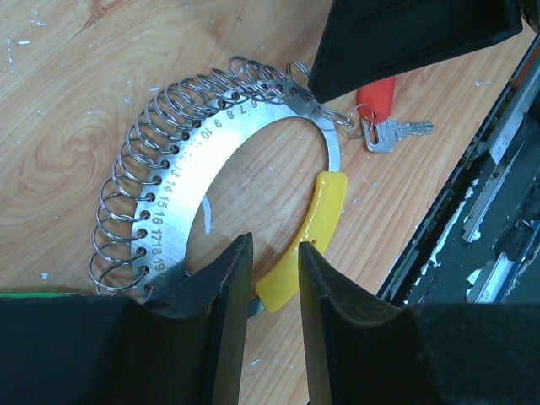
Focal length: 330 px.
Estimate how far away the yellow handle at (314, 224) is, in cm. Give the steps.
True size ~ 8.1 cm
Edge pixels: (267, 309), (343, 174)
Size in the image = sqrt((343 - 267)**2 + (309 - 174)**2) = 155 px
Distance from the camera = focal length * true size / size in the image = 330 * 8.1 / 155 = 17.2 cm
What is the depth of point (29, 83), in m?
0.139
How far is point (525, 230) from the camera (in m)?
0.229
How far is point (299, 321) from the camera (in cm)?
17.2
